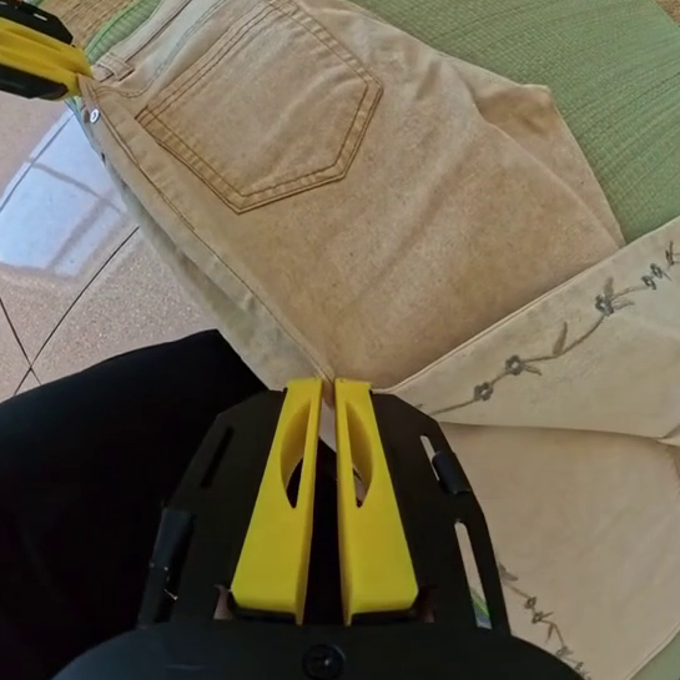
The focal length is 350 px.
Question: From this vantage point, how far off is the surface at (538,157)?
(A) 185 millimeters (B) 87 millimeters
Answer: A

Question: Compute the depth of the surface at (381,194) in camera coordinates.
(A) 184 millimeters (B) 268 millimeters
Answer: A

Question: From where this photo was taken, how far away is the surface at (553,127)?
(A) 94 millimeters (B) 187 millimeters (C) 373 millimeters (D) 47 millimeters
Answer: B

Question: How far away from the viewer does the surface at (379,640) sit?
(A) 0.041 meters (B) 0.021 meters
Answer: A

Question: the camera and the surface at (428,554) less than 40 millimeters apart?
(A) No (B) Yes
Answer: A

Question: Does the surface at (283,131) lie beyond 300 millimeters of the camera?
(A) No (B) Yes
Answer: A

